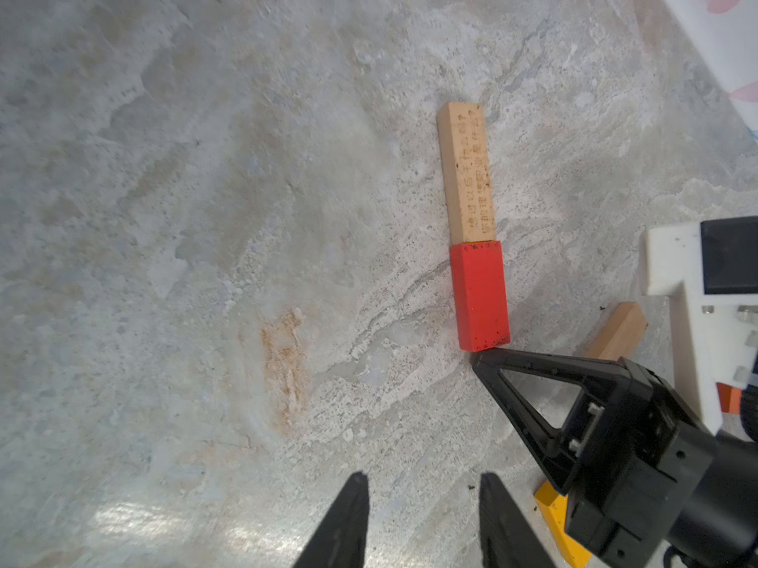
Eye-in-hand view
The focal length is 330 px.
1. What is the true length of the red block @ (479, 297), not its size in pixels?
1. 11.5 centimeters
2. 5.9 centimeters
2
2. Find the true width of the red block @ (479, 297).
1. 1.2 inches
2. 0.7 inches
1
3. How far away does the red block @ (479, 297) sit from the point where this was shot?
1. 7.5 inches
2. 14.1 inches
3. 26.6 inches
1
